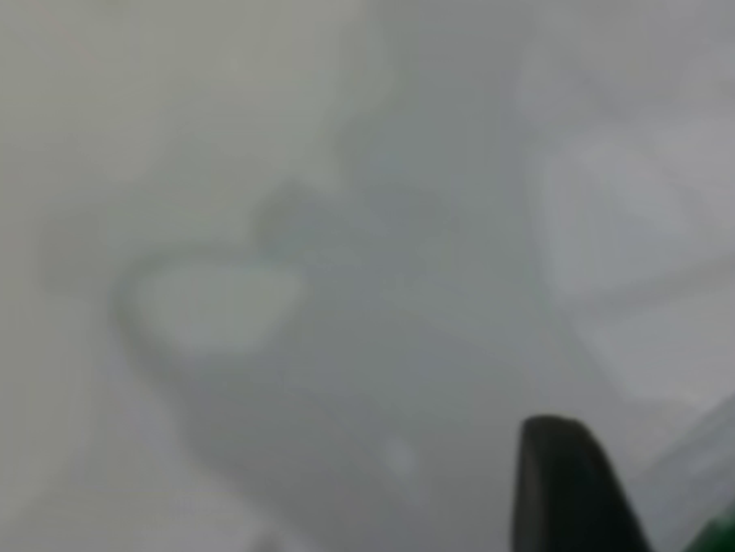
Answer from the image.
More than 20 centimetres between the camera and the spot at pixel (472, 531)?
Yes
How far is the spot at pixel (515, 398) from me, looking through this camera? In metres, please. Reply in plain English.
The spot at pixel (515, 398) has a depth from the camera of 0.309 metres.
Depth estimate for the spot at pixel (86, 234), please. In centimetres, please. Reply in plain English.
Along the camera's viewing axis, the spot at pixel (86, 234) is 29.7 centimetres out.
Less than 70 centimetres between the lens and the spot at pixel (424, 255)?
Yes
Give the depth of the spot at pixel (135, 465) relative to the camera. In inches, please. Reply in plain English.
The spot at pixel (135, 465) lies at roughly 10.9 inches from the camera.
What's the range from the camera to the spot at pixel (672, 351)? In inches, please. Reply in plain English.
The depth of the spot at pixel (672, 351) is 12.9 inches.
